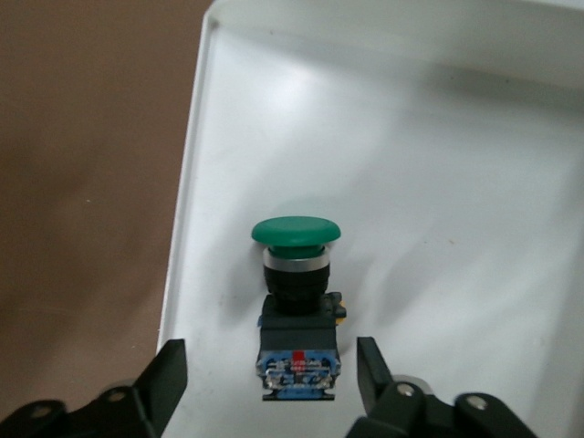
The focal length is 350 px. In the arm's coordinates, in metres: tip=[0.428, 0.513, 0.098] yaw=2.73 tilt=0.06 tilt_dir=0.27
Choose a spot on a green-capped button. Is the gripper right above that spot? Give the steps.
Green-capped button: at (295, 301)
Going straight down, the gripper lands at: (272, 342)
Error right in the picture: about 0.011 m
Error up in the picture: about 0.016 m
Picture right, in the arm's axes = (cos(yaw), sin(yaw)) = (cos(2.73), sin(2.73)) = (-0.916, 0.400)
Picture up, in the arm's axes = (-sin(yaw), cos(yaw)) = (-0.400, -0.916)
Move = error right * picture right + error up * picture up = 0.011 * (-0.916, 0.400) + 0.016 * (-0.400, -0.916) = (-0.016, -0.010) m
Target = tip + move = (0.428, 0.513) + (-0.016, -0.010) = (0.412, 0.503) m
Length of the move = sqrt((-0.016)^2 + (-0.010)^2) = 0.019 m
Lined up (within 0.02 m)? 0.019 < 0.02, so yes
